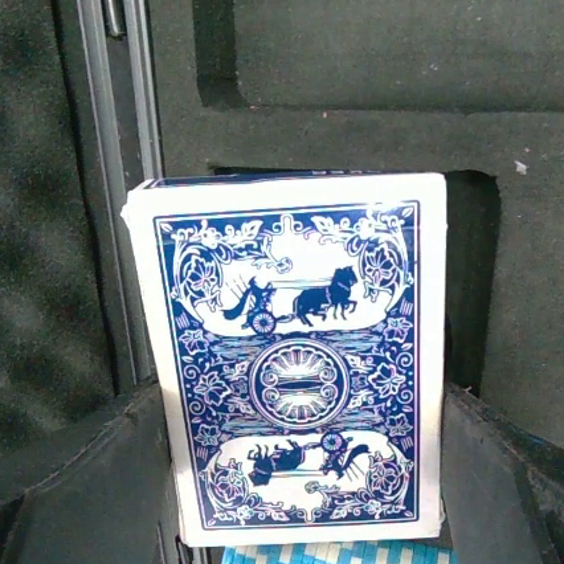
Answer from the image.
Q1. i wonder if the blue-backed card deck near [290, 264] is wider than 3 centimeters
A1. yes

